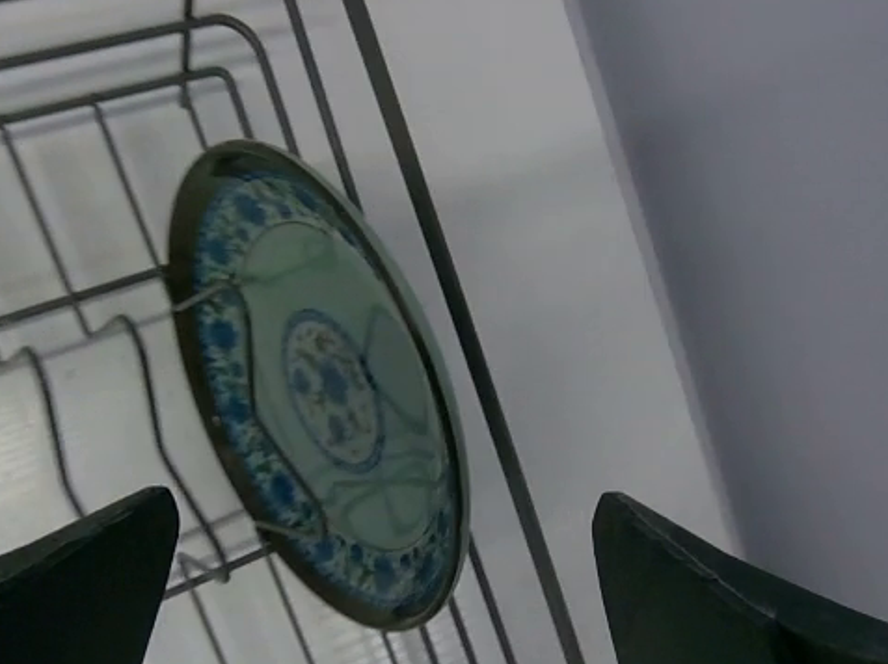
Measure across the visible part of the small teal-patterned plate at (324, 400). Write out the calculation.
Actual span ≈ 14.2 cm
Edge pixels: (223, 143), (415, 623)
Apparent span = √((415 − 223)² + (623 − 143)²) = 517 px
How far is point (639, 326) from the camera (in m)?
0.351
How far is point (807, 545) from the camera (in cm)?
38.4
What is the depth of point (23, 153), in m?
0.257
